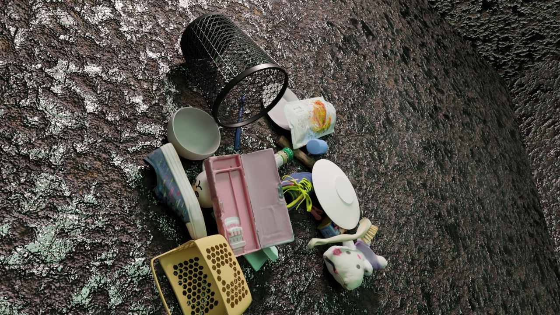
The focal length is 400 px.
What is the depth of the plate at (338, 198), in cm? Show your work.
Edges: (318, 160), (354, 228)
Actual size across the line of sight ~ 23.2 cm
Size in the image = sqrt((354 - 318)**2 + (228 - 160)**2) = 77 px
Depth = focal length * actual size / size in the image = 400 * 23.2 / 77 = 120.5 cm
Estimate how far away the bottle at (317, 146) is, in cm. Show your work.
Edges: (306, 146), (328, 147)
Actual size across the line of sight ~ 7.1 cm
Size in the image = sqrt((328 - 306)**2 + (147 - 146)**2) = 22 px
Depth = focal length * actual size / size in the image = 400 * 7.1 / 22 = 129.1 cm
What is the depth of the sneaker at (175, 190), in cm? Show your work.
Edges: (156, 149), (195, 239)
Actual size across the line of sight ~ 22.1 cm
Size in the image = sqrt((195 - 156)**2 + (239 - 149)**2) = 98 px
Depth = focal length * actual size / size in the image = 400 * 22.1 / 98 = 90.2 cm
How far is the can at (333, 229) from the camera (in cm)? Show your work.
Edges: (323, 218), (343, 233)
Actual size across the line of sight ~ 7.4 cm
Size in the image = sqrt((343 - 323)**2 + (233 - 218)**2) = 25 px
Depth = focal length * actual size / size in the image = 400 * 7.4 / 25 = 118.4 cm
